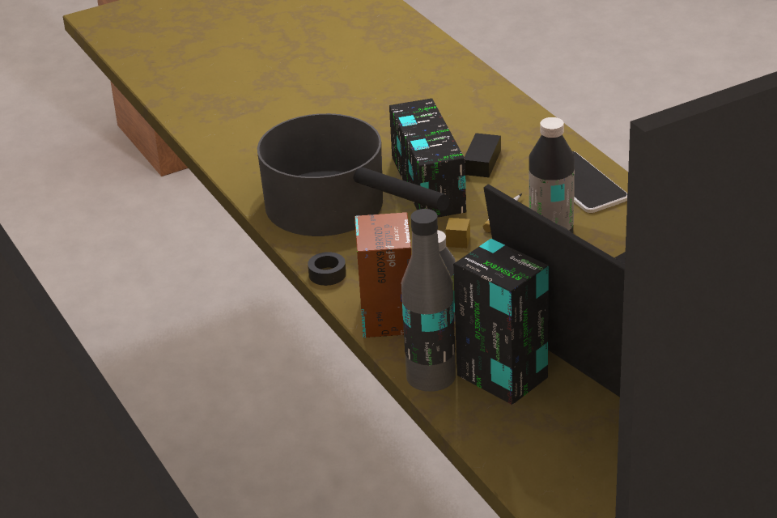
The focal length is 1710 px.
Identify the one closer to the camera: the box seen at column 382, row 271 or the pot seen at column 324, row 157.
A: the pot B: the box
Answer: B
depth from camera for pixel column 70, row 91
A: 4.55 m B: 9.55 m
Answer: A
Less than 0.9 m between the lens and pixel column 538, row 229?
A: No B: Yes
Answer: A
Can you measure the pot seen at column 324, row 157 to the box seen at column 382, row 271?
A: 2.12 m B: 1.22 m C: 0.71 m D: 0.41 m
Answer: D
